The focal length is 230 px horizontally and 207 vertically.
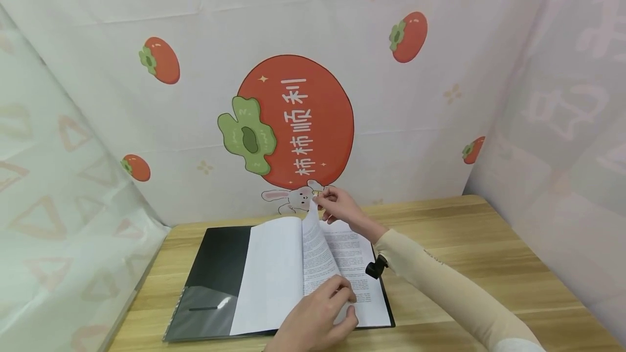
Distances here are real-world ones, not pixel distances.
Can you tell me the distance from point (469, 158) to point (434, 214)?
0.200 meters

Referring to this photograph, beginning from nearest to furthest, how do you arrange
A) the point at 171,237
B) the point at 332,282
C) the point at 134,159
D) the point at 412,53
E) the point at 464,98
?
the point at 332,282 → the point at 412,53 → the point at 464,98 → the point at 134,159 → the point at 171,237

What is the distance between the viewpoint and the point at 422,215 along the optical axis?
2.245ft

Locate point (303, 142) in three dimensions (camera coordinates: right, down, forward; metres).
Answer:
(-0.028, -0.098, 0.598)

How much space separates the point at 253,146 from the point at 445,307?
0.540 m

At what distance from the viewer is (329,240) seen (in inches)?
24.88

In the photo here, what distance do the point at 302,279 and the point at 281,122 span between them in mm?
431

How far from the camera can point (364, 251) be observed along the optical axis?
1.995 feet

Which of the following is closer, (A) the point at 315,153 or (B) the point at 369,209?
(A) the point at 315,153

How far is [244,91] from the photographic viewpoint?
0.508 m

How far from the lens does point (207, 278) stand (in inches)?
32.31

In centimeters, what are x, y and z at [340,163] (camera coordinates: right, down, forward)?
(7.6, -4.1, 64.1)

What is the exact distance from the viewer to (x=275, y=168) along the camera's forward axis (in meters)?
0.642

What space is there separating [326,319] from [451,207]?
1.782 feet

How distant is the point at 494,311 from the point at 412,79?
19.35 inches

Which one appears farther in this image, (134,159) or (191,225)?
(191,225)

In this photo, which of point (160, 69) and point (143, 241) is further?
point (143, 241)

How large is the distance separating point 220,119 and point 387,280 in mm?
592

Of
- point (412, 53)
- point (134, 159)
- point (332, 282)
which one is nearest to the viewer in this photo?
point (332, 282)

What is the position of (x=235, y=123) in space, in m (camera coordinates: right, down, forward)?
(-0.192, -0.145, 0.560)

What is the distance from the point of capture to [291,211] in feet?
2.433

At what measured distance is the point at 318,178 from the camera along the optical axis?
2.194 feet

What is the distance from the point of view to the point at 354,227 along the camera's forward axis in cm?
46.4
